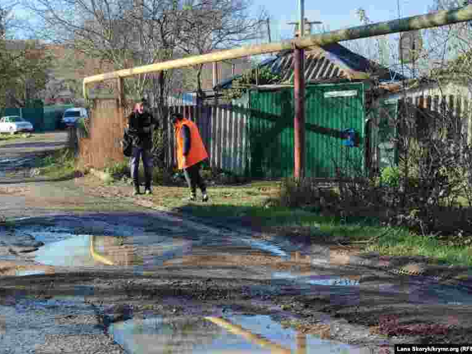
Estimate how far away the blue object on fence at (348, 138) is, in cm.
1522.7
